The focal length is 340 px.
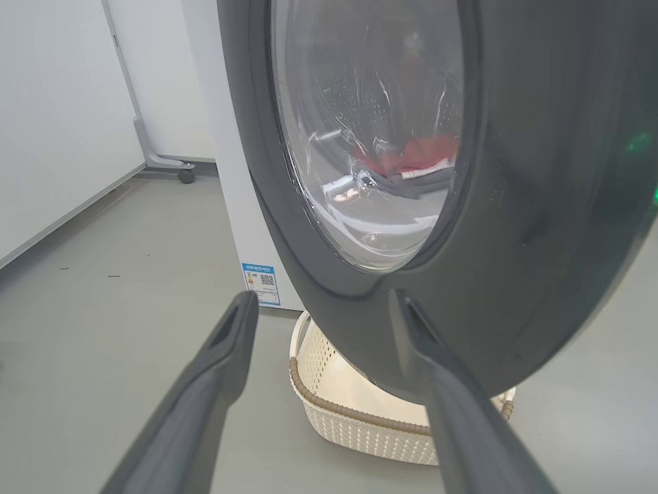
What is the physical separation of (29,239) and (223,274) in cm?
51.4

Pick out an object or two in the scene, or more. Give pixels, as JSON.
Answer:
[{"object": "blue sticker", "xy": [260, 283]}]

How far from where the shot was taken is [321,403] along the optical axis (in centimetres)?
38.5

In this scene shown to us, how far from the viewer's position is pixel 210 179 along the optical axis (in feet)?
4.123

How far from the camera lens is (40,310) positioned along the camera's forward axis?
70.7cm

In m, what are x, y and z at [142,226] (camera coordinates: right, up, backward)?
(-0.558, 0.061, -0.992)

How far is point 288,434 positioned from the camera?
0.498 m

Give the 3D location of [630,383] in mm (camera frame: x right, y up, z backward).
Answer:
(521, -235, -565)

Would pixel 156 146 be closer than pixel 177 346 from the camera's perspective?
No

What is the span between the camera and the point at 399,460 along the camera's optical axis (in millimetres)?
467

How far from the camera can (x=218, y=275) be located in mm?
810

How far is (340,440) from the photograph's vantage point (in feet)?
1.477

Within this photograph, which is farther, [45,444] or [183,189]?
[183,189]

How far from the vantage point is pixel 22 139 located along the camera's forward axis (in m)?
0.774

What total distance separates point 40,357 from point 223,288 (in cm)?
36.9

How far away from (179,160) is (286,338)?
2.981 feet

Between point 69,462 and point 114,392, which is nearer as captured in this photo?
point 69,462

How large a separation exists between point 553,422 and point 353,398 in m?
0.312
